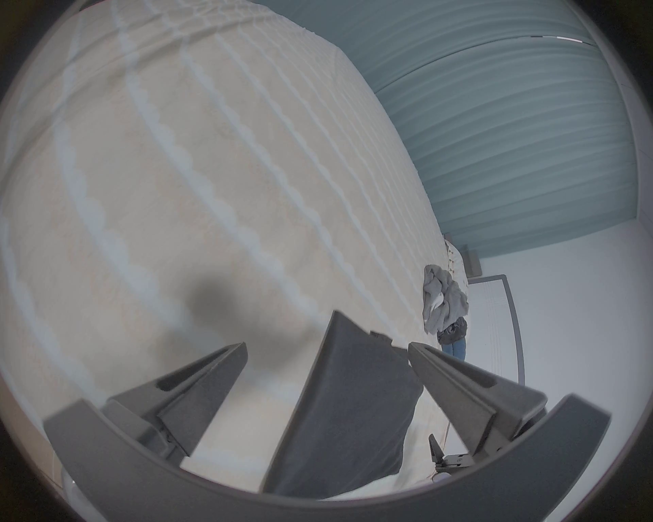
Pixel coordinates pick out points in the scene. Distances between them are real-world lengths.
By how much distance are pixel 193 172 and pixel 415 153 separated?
4.940ft

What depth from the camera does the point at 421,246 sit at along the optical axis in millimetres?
548

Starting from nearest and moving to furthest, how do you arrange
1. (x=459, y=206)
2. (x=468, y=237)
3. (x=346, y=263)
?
(x=346, y=263)
(x=459, y=206)
(x=468, y=237)

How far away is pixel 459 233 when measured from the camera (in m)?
1.375

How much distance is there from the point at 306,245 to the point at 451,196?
1561 mm

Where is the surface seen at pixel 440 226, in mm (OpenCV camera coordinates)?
(1050, -316, 1429)

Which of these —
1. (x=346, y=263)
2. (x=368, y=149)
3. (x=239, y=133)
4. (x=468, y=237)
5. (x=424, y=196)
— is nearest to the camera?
(x=239, y=133)

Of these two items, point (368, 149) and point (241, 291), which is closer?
point (241, 291)

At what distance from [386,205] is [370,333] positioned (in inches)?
10.88

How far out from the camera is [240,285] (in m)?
0.125

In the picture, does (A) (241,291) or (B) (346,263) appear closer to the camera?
(A) (241,291)

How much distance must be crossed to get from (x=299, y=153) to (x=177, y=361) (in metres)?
0.239

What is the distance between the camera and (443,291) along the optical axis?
0.496 metres

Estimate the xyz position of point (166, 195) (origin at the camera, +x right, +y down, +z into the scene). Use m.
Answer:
(-0.111, -0.046, 0.093)

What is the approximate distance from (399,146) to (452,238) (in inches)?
44.24

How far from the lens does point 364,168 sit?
0.333 m

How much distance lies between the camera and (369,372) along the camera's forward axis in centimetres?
19.2

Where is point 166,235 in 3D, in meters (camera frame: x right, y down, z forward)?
(-0.104, -0.017, 0.092)

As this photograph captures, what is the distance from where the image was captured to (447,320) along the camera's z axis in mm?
430

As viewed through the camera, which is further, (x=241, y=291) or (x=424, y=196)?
(x=424, y=196)

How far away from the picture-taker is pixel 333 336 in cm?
17.2

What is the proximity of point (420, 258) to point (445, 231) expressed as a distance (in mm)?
1260

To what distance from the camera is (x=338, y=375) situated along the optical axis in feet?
0.523
